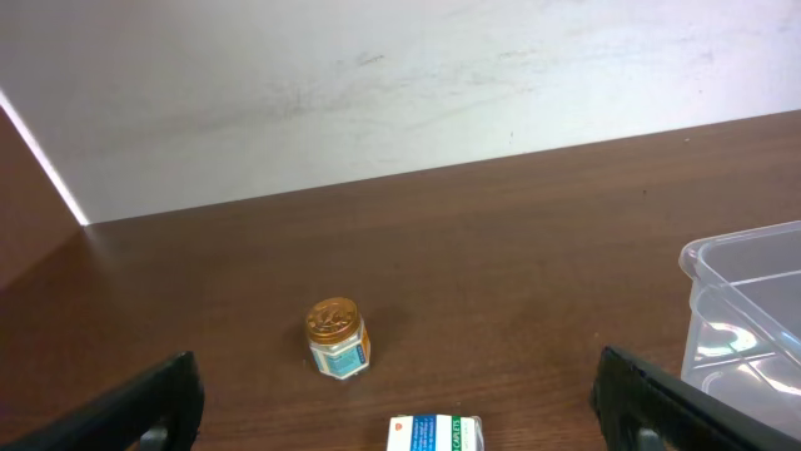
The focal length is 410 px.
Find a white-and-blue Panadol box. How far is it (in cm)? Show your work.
Position in the image: (421, 432)
Endpoints: (389, 432), (481, 432)
Span in the image = 481 − 389 = 92 px
Physical span ≈ 5.2 cm
Depth = focal length × physical span / span in the image = 410 × 5.2 / 92 = 23.2 cm
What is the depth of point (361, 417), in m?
0.28
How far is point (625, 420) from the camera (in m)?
0.08
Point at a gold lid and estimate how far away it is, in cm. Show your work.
Position in the image: (332, 318)
Endpoints: (307, 329), (358, 312)
Span in the image = √((358 − 307)² + (329 − 312)²) = 54 px
Physical span ≈ 3.8 cm
Depth = focal length × physical span / span in the image = 410 × 3.8 / 54 = 28.9 cm
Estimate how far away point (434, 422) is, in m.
0.23
